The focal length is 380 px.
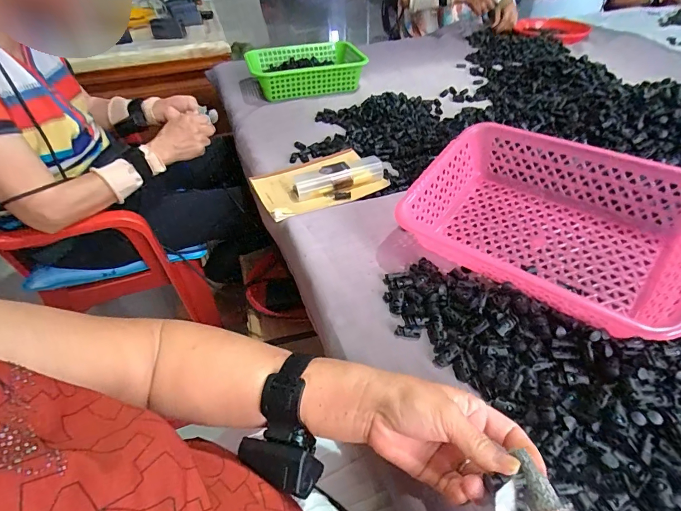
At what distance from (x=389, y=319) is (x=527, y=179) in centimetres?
29.2

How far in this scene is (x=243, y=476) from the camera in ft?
0.951

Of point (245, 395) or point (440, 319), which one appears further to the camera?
point (440, 319)

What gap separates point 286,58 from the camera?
107.2 centimetres

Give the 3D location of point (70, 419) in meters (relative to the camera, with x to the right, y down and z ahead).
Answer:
(-0.149, 0.090, 0.210)

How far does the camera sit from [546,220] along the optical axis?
1.676 feet

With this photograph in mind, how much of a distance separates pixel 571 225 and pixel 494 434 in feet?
1.045

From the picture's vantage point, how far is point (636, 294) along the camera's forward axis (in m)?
0.427

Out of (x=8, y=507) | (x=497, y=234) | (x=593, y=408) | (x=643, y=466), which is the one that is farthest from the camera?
(x=497, y=234)

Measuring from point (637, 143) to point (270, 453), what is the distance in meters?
0.616

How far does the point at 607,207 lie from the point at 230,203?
0.694 metres

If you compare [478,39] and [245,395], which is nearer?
[245,395]

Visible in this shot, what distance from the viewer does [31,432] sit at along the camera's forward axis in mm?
191

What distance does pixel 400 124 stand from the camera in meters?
0.782

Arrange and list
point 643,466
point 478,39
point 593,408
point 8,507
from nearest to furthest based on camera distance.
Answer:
point 8,507, point 643,466, point 593,408, point 478,39

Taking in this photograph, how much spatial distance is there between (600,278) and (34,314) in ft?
1.798

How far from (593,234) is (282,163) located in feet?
1.798

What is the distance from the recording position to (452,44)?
1.339m

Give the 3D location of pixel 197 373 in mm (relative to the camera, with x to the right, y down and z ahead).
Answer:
(-120, 99, 322)

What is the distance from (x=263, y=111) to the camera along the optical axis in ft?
3.111

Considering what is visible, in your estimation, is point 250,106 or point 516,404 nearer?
point 516,404

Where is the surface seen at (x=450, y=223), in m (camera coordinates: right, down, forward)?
(0.156, -0.045, 0.543)

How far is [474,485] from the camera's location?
0.261 metres
